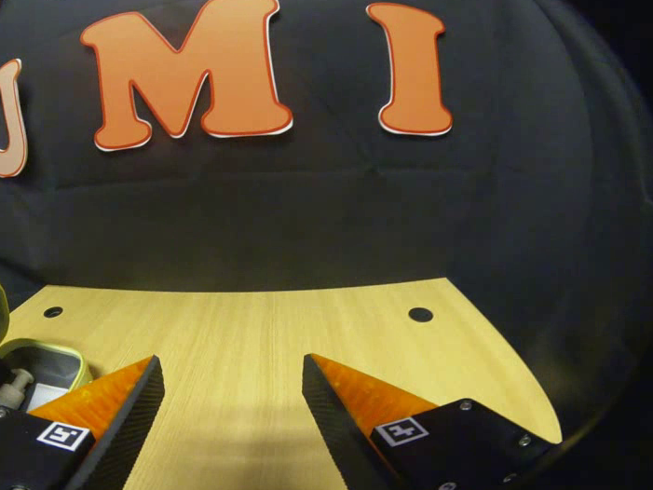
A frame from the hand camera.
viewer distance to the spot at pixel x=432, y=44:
417mm
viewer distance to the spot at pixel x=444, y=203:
590mm
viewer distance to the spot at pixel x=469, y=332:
540mm
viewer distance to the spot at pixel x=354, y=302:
637mm
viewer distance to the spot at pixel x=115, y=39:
306mm
